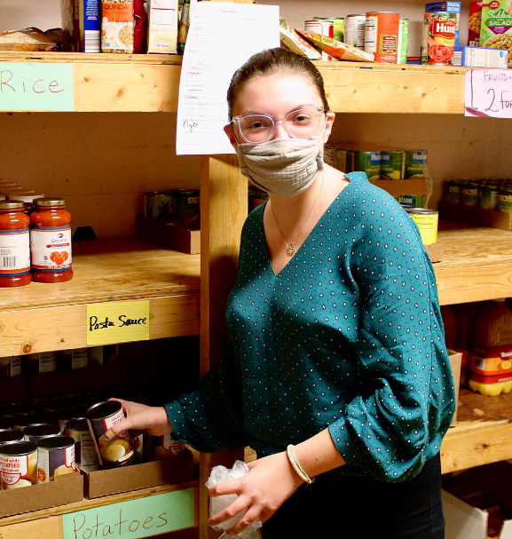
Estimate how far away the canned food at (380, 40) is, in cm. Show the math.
Edge pixels: (383, 11), (379, 62)
Real size: about 12.4 cm
Apparent size = sqrt((383 - 379)^2 + (62 - 11)^2) = 51 px
Focal length: about 670 px
Distance = focal length * real size / apparent size = 670 * 12.4 / 51 = 162.9 cm
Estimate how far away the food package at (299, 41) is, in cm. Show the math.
Edge pixels: (279, 20), (321, 58)
Real size: about 11.3 cm
Apparent size = sqrt((321 - 279)^2 + (58 - 20)^2) = 57 px
Distance = focal length * real size / apparent size = 670 * 11.3 / 57 = 132.8 cm
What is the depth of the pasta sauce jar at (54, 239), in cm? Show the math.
Edge pixels: (49, 197), (52, 282)
Real size: about 17.0 cm
Apparent size = sqrt((52 - 49)^2 + (282 - 197)^2) = 85 px
Distance = focal length * real size / apparent size = 670 * 17.0 / 85 = 134.0 cm
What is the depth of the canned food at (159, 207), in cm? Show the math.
Edge pixels: (166, 191), (166, 223)
Real size: about 8.7 cm
Apparent size = 223 - 191 = 32 px
Distance = focal length * real size / apparent size = 670 * 8.7 / 32 = 182.2 cm
